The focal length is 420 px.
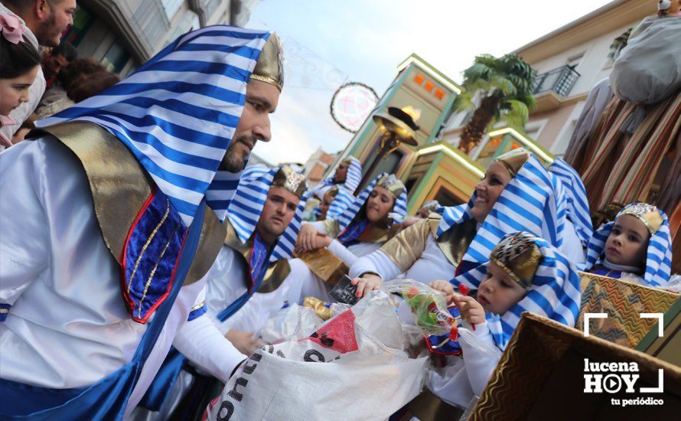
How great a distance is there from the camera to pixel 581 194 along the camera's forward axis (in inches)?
155

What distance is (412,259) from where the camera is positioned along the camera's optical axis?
3.14 metres

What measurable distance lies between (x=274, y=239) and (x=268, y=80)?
5.41 ft

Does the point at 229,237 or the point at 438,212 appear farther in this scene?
the point at 438,212

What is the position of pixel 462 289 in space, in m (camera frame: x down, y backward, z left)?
(0.39, -2.05, -0.59)

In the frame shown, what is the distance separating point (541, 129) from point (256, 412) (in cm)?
1758

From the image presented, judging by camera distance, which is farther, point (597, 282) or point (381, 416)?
point (597, 282)

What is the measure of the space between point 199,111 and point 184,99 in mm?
66

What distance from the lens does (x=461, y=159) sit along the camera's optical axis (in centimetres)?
1067

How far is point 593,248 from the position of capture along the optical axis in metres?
3.46

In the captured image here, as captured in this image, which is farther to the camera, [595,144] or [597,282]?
[595,144]

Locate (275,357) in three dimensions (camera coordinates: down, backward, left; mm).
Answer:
(480, -1379, 214)

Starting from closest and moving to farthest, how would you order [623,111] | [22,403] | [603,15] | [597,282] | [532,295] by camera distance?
[22,403], [532,295], [597,282], [623,111], [603,15]

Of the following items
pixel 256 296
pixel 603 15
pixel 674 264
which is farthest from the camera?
pixel 603 15

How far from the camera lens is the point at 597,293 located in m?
2.45

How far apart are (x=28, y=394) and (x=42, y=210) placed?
553 mm

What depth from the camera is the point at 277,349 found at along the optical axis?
146 cm

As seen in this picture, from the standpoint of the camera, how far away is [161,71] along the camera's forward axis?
1587 mm

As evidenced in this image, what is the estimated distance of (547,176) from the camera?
2922 millimetres

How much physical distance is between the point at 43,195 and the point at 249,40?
940mm

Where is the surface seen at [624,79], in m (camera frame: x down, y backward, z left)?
(-1.33, -4.30, -2.91)

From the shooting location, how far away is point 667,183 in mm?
4078

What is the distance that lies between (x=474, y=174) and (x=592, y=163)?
565 centimetres
